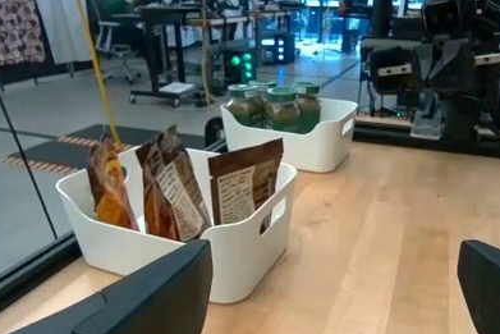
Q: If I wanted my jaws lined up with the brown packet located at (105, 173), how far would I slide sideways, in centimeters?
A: left 18.1cm
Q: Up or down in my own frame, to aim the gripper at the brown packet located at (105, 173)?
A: down
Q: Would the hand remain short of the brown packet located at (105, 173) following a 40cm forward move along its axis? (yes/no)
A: no
